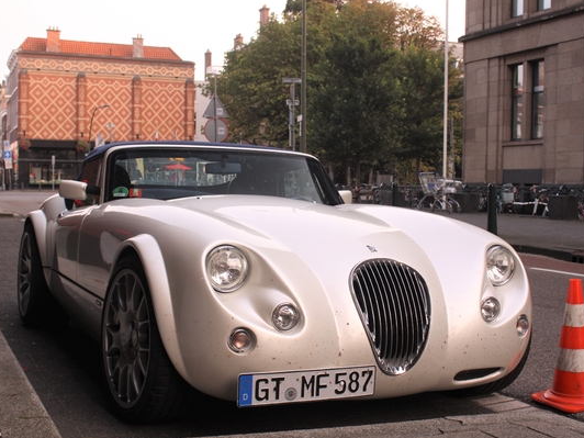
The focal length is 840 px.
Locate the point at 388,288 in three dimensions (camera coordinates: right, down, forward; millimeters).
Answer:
(404, 291, 3524)

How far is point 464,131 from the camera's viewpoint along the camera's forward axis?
31.0m

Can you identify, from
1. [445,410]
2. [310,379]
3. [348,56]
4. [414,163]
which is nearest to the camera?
[310,379]

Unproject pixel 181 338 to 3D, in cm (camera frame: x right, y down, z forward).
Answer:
(-44, 48, 335)

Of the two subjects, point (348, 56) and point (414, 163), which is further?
point (414, 163)

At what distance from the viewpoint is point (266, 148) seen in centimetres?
543

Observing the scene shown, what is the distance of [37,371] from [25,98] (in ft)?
247

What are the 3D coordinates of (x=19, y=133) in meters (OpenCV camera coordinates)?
(-24.68, -7.74, 76.50)

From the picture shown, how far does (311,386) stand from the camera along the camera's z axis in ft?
10.9

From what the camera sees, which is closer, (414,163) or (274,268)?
(274,268)

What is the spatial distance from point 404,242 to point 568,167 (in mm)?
23822

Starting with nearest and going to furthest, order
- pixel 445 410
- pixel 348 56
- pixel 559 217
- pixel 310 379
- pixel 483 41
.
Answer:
pixel 310 379
pixel 445 410
pixel 559 217
pixel 483 41
pixel 348 56

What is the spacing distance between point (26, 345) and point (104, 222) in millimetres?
1529

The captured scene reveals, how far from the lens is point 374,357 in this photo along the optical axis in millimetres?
3396

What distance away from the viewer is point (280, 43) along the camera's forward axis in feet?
177

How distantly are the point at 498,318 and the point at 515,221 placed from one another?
18941mm

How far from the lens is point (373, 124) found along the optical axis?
40448mm

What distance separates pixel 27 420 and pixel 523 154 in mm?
26825

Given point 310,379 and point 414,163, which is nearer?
point 310,379

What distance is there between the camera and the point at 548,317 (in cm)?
673

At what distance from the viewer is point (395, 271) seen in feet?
11.8

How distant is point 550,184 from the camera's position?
26.0m

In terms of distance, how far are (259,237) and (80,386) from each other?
1505mm
